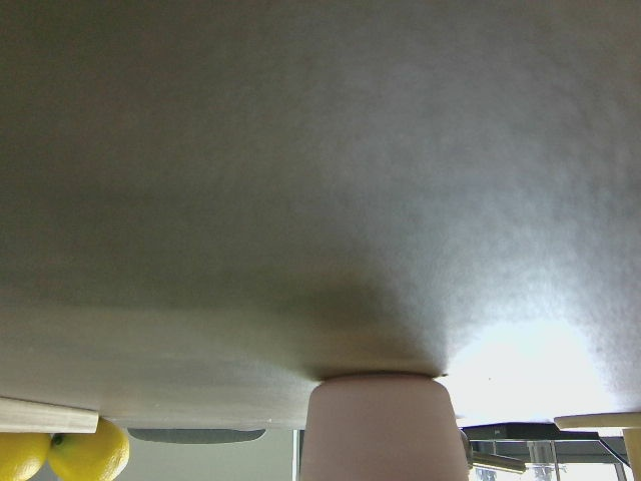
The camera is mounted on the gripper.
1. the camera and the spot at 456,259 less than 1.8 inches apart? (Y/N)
N
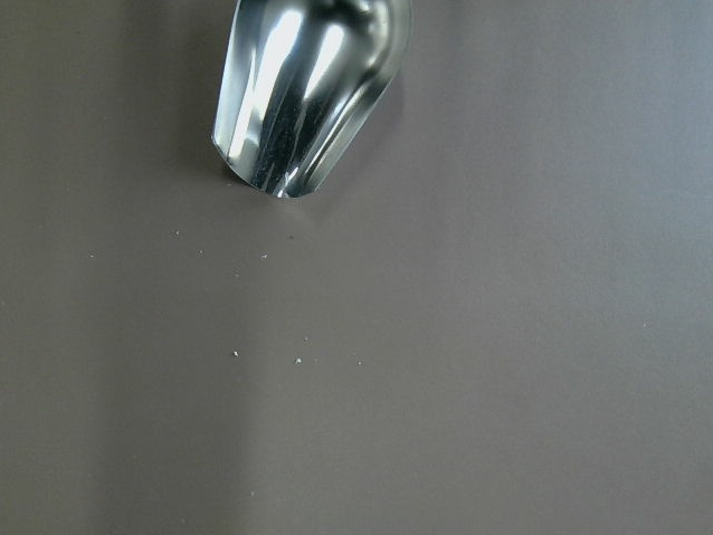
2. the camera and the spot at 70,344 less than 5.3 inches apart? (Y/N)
N
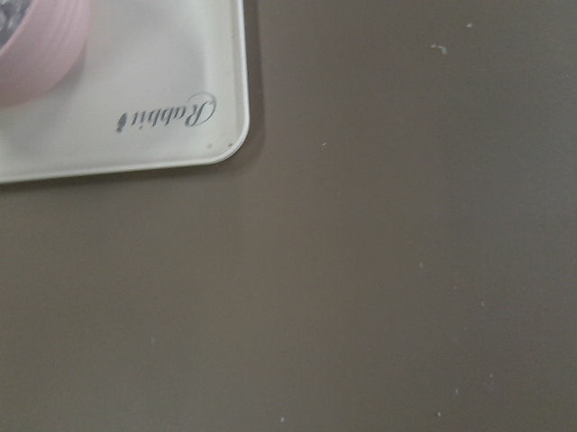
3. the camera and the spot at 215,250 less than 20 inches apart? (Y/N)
Y
